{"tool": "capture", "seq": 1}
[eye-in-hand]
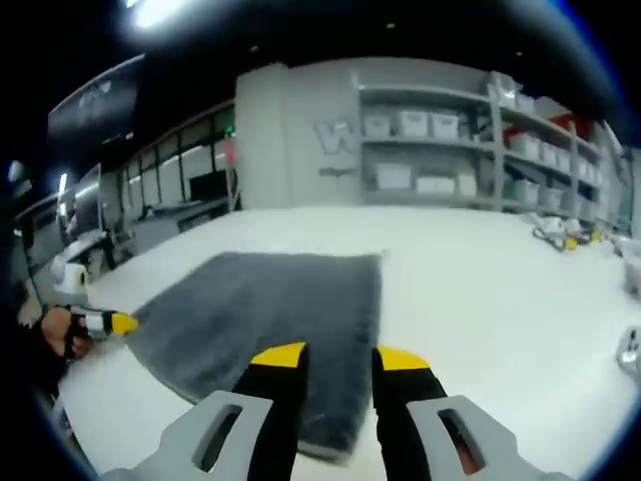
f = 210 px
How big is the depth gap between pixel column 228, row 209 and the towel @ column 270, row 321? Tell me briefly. Close to 2422 mm.
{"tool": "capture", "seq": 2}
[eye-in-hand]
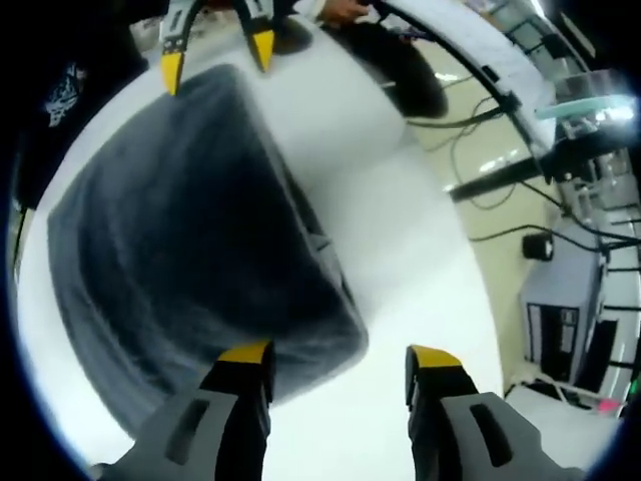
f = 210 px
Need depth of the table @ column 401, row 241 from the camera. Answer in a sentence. Its depth is about 190 mm.
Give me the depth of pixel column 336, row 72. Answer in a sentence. Pixel column 336, row 72 sits about 184 mm away.
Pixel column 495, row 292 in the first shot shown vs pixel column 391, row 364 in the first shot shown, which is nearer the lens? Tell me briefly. Pixel column 391, row 364 in the first shot shown.
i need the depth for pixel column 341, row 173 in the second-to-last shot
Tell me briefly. About 2622 mm from the camera.
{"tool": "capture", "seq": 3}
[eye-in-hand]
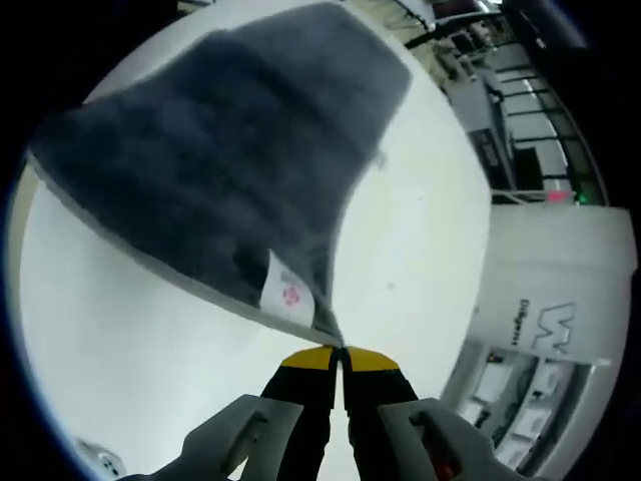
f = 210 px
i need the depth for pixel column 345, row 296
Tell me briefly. 306 mm from the camera.
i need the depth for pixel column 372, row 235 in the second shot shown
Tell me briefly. 184 mm or so.
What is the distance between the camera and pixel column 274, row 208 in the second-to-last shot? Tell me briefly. Approximately 154 mm.
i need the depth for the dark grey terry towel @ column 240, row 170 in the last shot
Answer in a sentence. It's roughly 202 mm from the lens.
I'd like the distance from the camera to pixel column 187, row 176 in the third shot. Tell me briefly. Roughly 166 mm.
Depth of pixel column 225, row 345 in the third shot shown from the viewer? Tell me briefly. Approximately 209 mm.
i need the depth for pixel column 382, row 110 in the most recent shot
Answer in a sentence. I'd estimate 335 mm.
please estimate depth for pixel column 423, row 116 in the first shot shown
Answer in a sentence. I'd estimate 1621 mm.
